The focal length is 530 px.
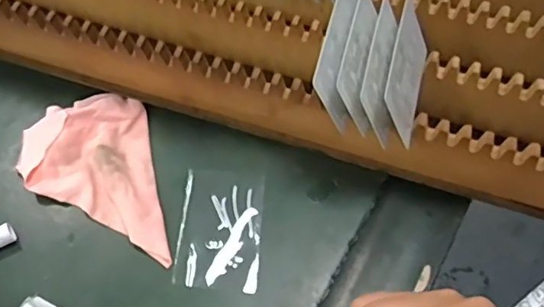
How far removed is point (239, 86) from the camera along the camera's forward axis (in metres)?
0.364

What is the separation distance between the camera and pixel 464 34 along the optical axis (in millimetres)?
417

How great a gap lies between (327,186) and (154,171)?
0.418 ft

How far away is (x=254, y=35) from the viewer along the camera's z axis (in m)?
0.398

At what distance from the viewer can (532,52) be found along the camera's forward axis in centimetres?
41.1

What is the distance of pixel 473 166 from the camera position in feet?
1.190

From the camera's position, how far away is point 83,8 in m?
0.419

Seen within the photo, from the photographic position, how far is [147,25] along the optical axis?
0.419 meters

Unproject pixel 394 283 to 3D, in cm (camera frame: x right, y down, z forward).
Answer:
(8.1, 8.9, 36.2)

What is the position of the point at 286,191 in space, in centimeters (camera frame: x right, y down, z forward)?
(0.9, 2.9, 38.4)

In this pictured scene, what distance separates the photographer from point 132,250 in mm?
353

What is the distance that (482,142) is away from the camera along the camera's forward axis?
1.149 ft

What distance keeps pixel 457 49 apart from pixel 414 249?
0.161 meters

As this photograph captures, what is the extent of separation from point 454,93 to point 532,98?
49 mm

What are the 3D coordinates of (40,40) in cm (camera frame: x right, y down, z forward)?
(-17.5, -8.4, 38.6)

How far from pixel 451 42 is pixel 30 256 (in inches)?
13.74
